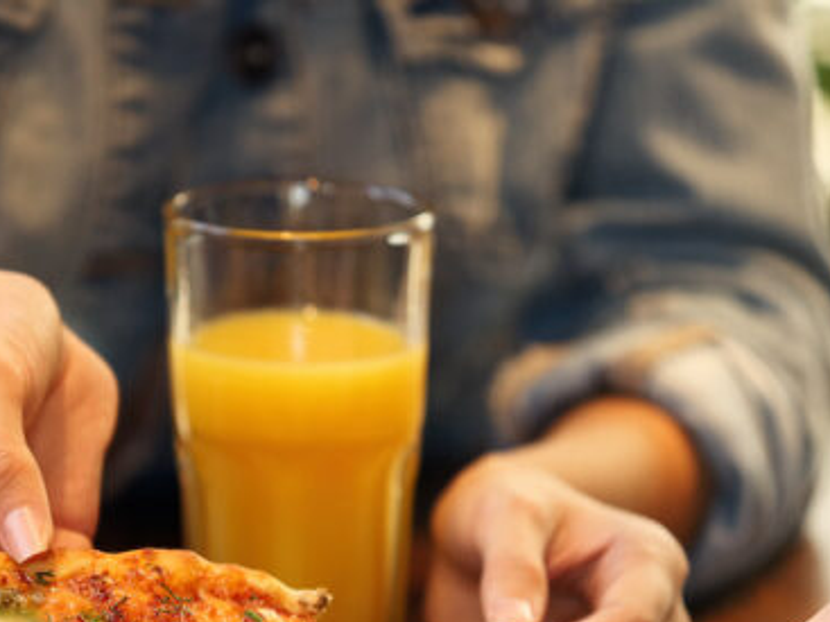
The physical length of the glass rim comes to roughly 8.2 cm.
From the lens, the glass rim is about 73.8 cm away.
